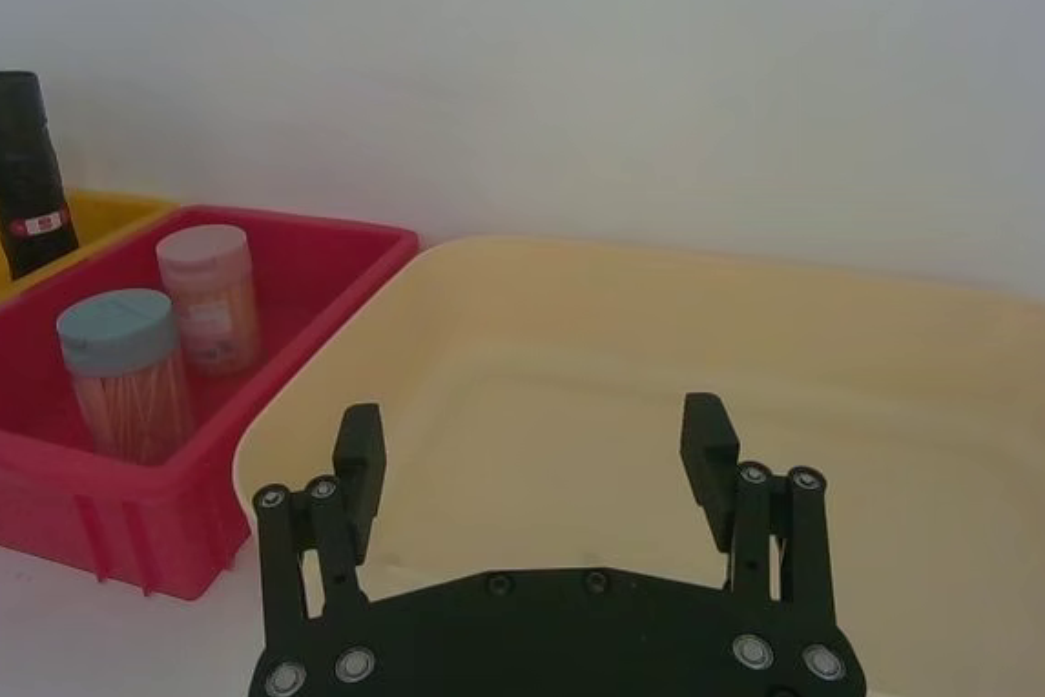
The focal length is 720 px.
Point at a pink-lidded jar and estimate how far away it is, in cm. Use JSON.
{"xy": [203, 260], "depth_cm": 38.7}
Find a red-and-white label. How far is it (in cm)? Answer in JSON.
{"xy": [50, 223], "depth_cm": 45.2}
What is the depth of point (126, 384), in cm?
32.2
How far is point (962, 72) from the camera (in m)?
0.340
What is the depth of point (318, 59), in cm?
43.9
